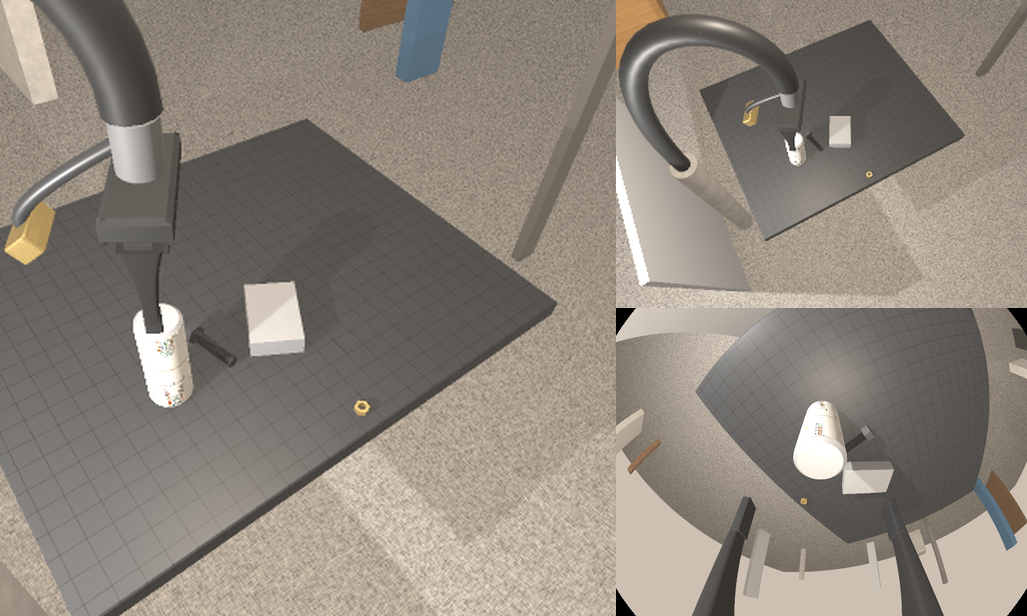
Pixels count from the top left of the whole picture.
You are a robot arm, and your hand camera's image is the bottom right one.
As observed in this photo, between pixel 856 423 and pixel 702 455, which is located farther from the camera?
pixel 702 455

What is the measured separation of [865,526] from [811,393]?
0.461 metres

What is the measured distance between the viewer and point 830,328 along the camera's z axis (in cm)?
16.0

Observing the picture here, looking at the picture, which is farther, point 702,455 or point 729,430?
point 702,455

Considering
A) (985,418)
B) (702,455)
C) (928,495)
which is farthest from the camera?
(702,455)

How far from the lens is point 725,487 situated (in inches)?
62.83

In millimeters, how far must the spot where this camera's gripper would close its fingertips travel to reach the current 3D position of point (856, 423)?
190

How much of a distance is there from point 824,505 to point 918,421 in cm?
31.5

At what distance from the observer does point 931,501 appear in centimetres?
40.9

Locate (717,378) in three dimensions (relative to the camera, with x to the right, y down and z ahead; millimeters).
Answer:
(-192, -154, 199)

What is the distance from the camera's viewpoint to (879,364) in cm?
19.1

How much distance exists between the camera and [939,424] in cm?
24.4

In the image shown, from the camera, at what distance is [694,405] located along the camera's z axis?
953mm

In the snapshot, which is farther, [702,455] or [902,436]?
[702,455]

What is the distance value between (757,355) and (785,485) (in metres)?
0.289

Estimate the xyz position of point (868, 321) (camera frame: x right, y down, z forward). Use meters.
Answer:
(0.071, -0.213, 0.147)

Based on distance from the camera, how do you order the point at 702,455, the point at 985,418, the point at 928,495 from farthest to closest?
the point at 702,455 > the point at 928,495 > the point at 985,418

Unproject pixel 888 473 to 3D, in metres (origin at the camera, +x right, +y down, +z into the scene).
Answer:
(0.139, 0.023, 0.289)

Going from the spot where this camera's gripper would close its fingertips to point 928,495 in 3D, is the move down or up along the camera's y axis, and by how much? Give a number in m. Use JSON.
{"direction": "down", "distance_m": 0.070}

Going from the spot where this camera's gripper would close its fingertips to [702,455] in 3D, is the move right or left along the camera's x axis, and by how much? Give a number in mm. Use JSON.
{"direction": "left", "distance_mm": 1301}

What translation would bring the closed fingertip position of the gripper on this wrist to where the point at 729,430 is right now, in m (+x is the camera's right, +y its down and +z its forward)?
(-0.189, -0.099, 0.155)

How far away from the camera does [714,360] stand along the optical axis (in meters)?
0.749

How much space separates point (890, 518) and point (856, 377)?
20.7 centimetres

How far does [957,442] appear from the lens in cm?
26.6

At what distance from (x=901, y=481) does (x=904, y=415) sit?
0.179m

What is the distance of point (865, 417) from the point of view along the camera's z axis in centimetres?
25.0

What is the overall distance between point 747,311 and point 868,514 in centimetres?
84.1
